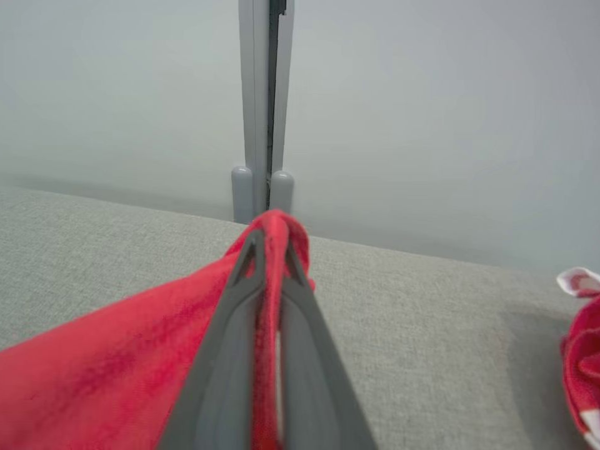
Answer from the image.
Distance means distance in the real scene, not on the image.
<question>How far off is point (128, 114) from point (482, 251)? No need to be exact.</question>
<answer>Roughly 64 cm</answer>
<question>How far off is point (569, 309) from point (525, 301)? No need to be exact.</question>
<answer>Roughly 3 cm</answer>
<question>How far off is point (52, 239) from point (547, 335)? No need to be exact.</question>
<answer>Roughly 36 cm</answer>
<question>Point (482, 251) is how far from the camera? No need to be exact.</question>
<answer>Roughly 56 cm</answer>
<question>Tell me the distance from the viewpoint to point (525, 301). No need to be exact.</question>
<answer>Roughly 24 cm</answer>
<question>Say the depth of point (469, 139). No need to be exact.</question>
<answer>Roughly 42 cm</answer>
